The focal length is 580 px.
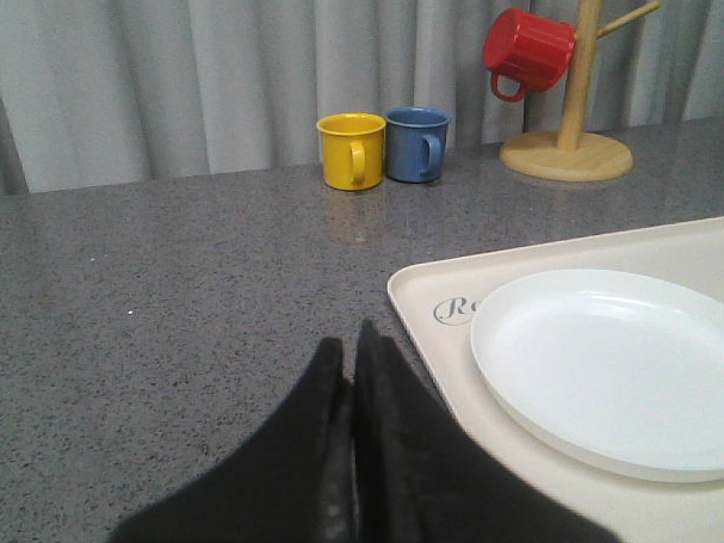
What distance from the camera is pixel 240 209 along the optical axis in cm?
61.0

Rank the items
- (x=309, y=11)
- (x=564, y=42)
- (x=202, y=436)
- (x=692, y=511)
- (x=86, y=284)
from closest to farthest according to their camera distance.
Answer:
(x=692, y=511) < (x=202, y=436) < (x=86, y=284) < (x=564, y=42) < (x=309, y=11)

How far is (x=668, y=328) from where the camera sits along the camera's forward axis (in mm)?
403

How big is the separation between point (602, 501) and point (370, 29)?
1.823 ft

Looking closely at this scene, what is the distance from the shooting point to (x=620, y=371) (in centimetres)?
36.9

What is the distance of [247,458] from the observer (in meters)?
0.075

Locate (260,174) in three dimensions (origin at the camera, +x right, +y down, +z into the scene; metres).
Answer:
(-0.122, -0.116, 0.699)

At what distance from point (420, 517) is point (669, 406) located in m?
0.332

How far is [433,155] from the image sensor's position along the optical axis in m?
0.627

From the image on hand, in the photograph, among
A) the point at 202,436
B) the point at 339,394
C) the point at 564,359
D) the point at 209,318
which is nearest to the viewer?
the point at 339,394

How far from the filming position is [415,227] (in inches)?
22.16

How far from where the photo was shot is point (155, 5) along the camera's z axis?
0.611 meters

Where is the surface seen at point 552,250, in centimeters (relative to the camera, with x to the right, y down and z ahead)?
(16.1, -1.8, 49.6)

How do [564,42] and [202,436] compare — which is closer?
[202,436]

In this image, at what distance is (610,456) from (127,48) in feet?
1.969

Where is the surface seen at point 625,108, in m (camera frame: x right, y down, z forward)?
(0.364, -0.226, 0.807)

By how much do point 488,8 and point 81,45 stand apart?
1.509 ft

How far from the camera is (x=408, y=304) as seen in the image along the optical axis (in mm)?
444

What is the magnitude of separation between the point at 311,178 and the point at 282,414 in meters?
0.609

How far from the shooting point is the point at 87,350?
410 mm

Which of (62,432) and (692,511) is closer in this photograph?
(692,511)

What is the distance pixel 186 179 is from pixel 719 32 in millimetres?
721

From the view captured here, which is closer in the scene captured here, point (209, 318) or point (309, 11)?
point (209, 318)
